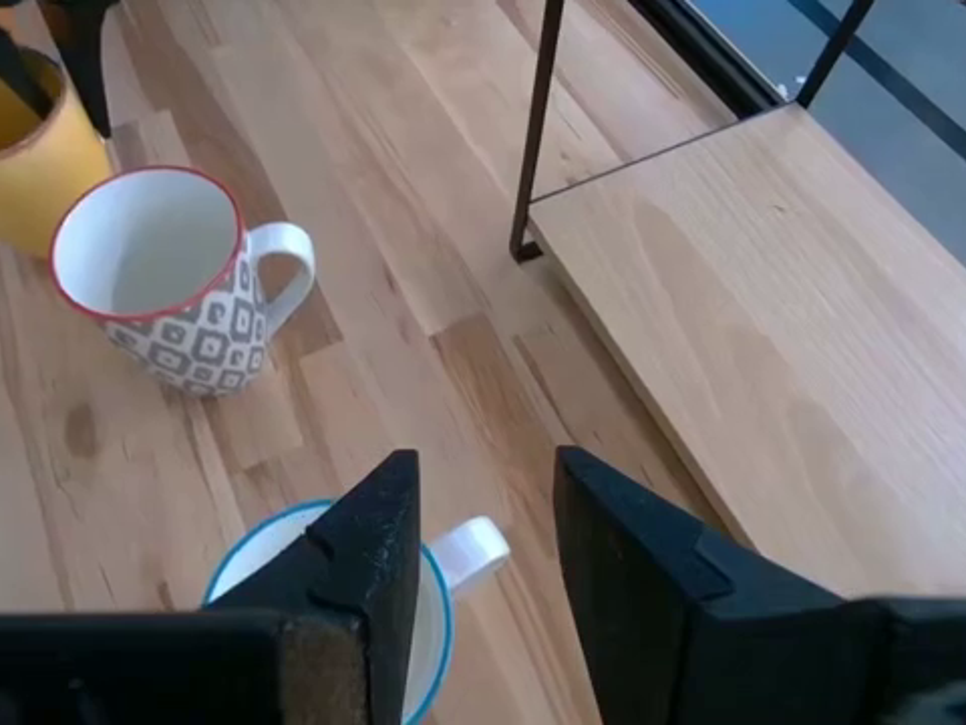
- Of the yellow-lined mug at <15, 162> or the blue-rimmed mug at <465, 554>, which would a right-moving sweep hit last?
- The blue-rimmed mug
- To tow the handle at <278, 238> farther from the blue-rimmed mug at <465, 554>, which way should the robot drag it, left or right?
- Left
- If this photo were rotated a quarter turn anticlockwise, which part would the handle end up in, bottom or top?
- Bottom
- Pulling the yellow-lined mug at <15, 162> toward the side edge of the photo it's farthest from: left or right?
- Right
